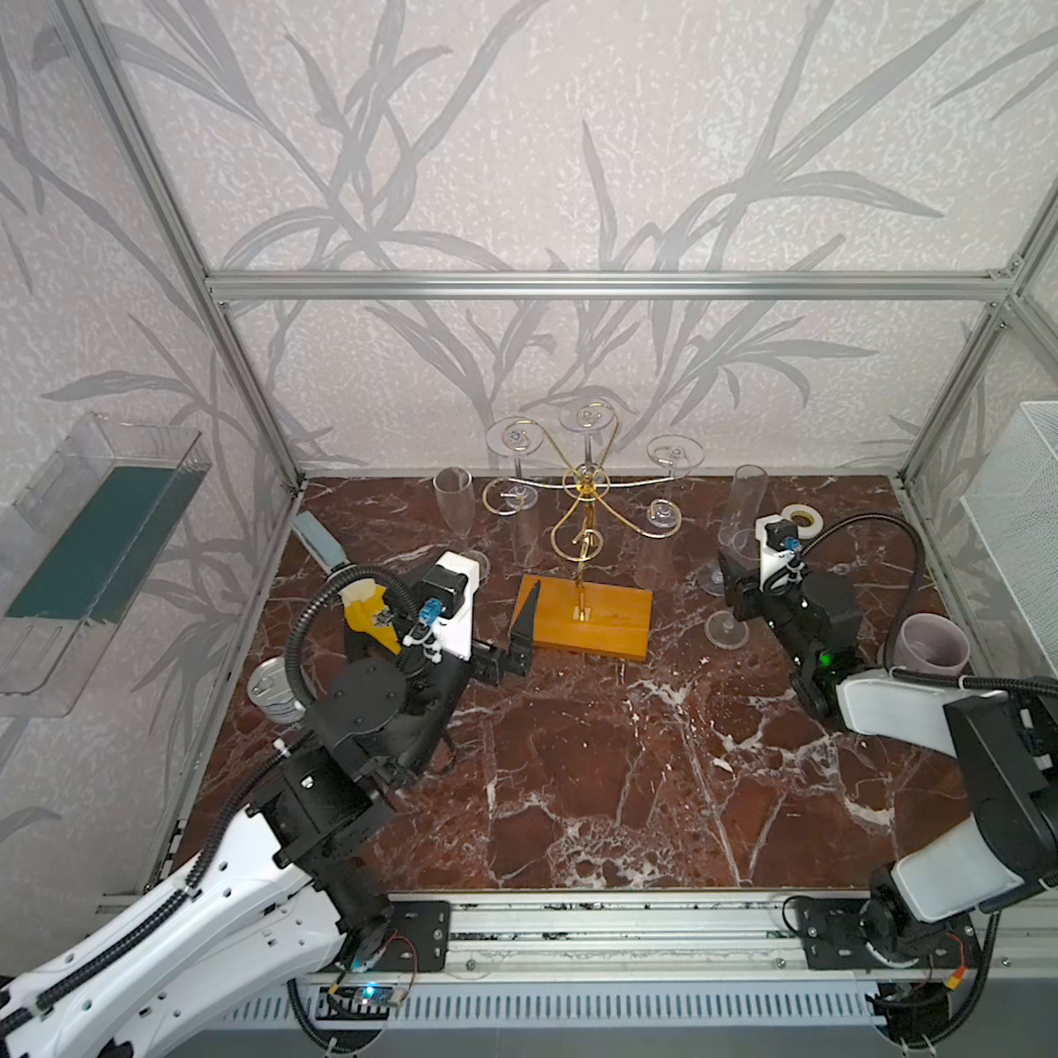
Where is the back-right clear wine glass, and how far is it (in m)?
(675, 454), 0.802 m
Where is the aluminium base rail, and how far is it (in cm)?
(562, 936), 76.7 cm
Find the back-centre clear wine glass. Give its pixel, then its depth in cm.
(592, 418), 82.6 cm
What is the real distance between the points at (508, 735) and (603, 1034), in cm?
35.4
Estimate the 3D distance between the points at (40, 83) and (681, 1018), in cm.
122.5
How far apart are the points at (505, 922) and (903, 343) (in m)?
1.045
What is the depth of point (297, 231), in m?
0.924
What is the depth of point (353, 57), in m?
0.768
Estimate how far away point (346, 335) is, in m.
1.053
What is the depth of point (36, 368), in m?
0.693
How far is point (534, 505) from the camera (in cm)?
88.0
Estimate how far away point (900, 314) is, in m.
1.037
